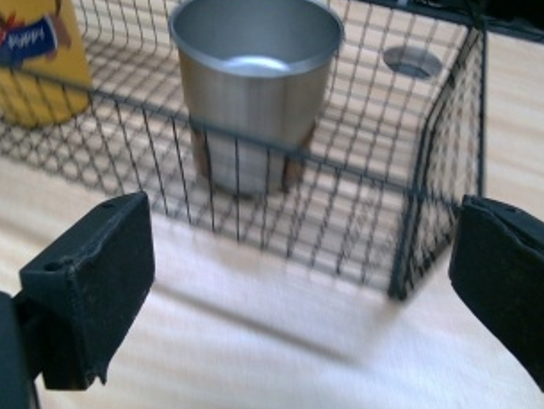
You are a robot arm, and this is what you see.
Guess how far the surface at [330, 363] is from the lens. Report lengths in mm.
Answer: 169 millimetres
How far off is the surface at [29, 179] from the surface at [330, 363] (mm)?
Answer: 193 millimetres
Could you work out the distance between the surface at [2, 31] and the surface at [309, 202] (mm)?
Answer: 183 millimetres
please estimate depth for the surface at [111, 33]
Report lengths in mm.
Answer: 323 millimetres
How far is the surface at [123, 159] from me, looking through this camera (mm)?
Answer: 234 millimetres
